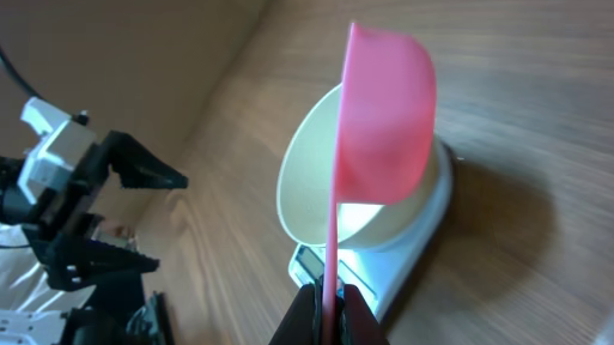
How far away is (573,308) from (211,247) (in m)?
0.567

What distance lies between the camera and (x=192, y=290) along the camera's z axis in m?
0.687

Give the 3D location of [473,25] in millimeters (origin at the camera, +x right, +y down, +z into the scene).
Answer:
(188, -166, 421)

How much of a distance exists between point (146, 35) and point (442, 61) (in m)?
0.787

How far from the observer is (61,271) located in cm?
32.5

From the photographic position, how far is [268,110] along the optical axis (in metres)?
0.748

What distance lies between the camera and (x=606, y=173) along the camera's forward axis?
0.863 ft

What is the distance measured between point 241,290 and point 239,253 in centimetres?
6.4

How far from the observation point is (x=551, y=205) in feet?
0.930

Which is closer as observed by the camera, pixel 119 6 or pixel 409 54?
pixel 409 54

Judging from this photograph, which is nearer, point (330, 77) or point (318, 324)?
point (318, 324)

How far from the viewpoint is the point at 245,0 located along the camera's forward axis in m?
1.029

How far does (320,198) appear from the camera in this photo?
413 mm

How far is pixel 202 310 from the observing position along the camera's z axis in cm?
62.7

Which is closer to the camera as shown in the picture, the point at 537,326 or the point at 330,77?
the point at 537,326

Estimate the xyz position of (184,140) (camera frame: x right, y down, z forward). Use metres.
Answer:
(-0.331, -0.087, 1.079)

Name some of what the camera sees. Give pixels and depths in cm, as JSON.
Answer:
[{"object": "pink scoop", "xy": [385, 102], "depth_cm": 12.7}, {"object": "white bowl", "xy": [310, 191], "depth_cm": 41.2}, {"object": "small white scale", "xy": [370, 276], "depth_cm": 36.4}]

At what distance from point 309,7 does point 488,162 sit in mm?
598
